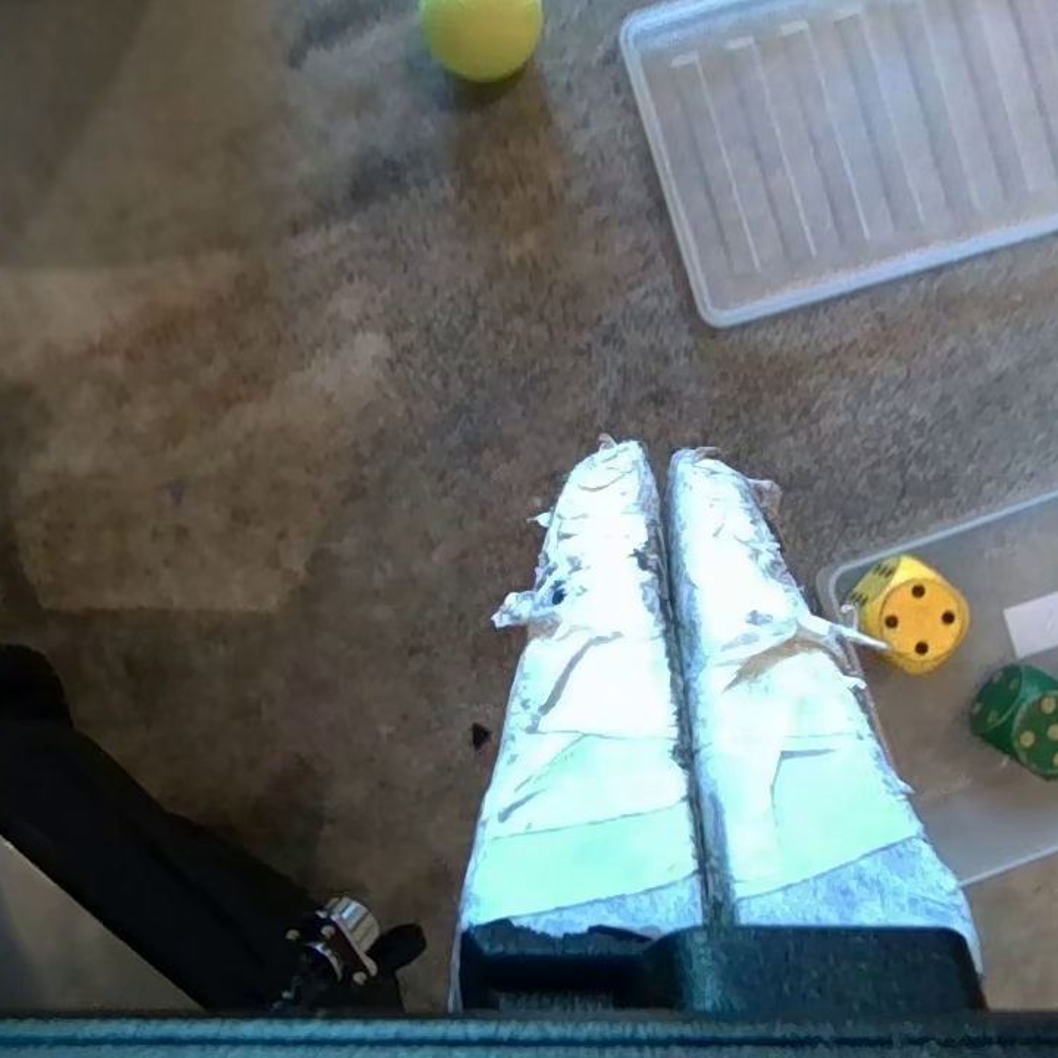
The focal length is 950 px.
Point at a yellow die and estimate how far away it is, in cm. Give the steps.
Position in the image: (908, 604)
Opposite edges: (869, 570), (951, 652)
Size in pixels = sqrt((951 - 869)^2 + (652 - 570)^2) = 116 px
Actual size ≈ 6.1 cm
Distance = focal length * actual size / size in pixels = 950 * 6.1 / 116 = 50.0 cm
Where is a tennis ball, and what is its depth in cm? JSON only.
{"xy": [478, 53], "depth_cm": 51.6}
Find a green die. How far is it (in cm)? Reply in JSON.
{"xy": [1033, 717], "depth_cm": 51.1}
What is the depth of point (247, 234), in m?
0.557
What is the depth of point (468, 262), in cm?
55.6
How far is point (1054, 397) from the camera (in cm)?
55.6
